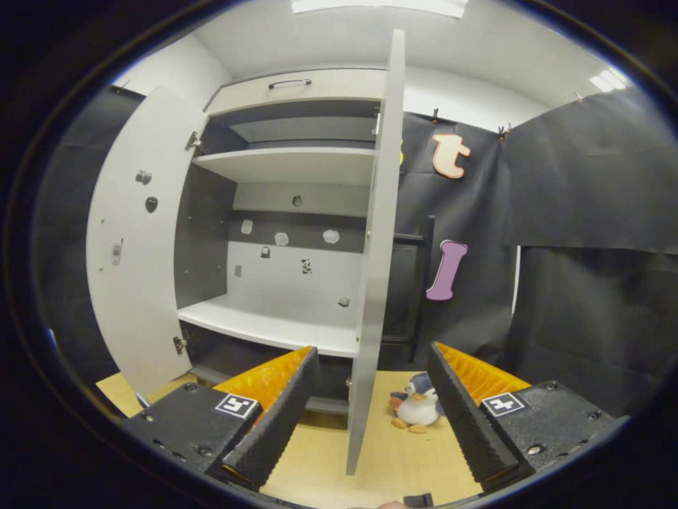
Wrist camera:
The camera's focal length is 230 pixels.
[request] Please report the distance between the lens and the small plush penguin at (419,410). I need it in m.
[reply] approximately 0.427 m
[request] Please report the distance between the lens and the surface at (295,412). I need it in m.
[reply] approximately 0.087 m
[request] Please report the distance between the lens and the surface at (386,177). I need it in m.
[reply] approximately 0.143 m
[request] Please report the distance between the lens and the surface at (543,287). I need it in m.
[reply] approximately 0.559 m
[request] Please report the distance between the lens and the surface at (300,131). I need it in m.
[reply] approximately 0.595 m
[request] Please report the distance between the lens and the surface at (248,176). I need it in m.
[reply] approximately 0.593 m
